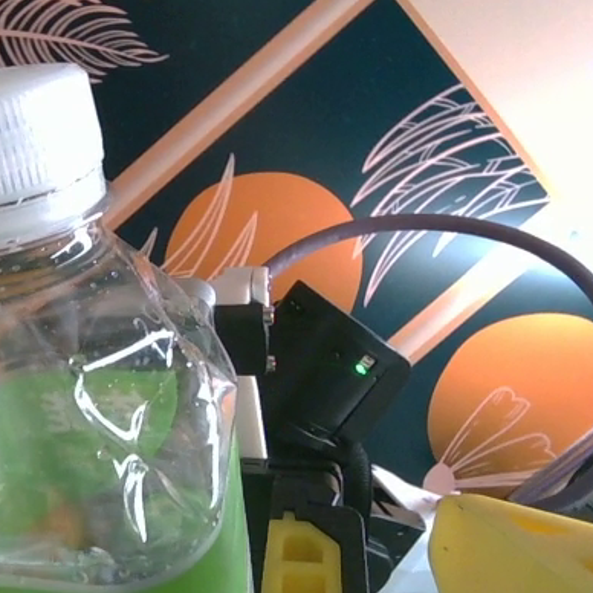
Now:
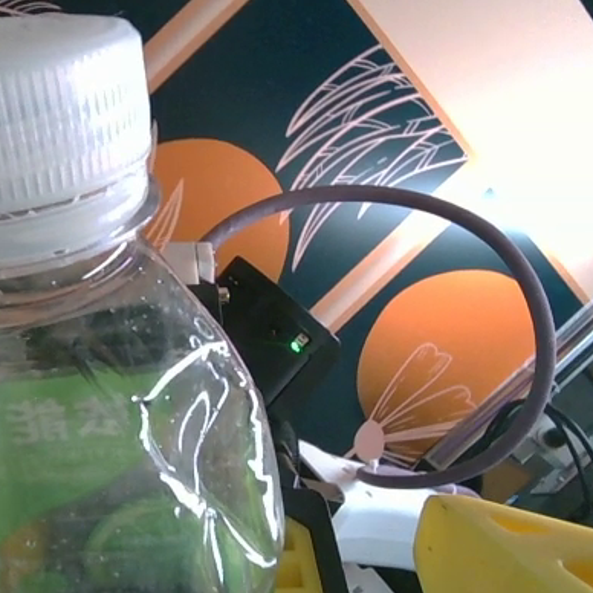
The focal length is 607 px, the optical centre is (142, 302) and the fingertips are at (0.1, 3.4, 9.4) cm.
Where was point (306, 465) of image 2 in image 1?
[383, 490]
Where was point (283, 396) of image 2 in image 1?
[353, 418]
